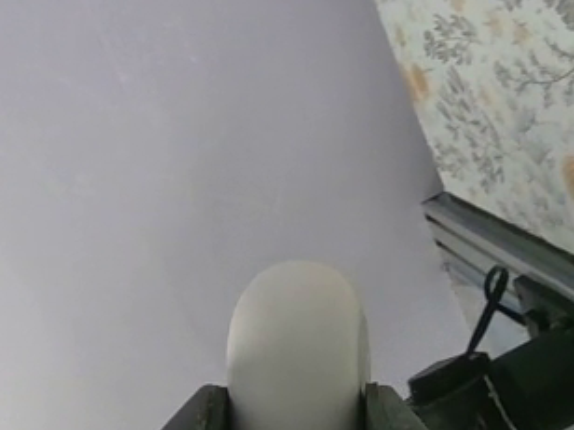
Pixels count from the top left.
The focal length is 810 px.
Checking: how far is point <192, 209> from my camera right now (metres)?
0.77 metres

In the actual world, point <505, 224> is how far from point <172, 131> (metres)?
0.31 metres

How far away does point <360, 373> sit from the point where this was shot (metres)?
0.14 metres

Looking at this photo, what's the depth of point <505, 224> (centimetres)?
63 centimetres

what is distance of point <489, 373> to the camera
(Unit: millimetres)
501 millimetres

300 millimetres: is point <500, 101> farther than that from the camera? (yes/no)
yes

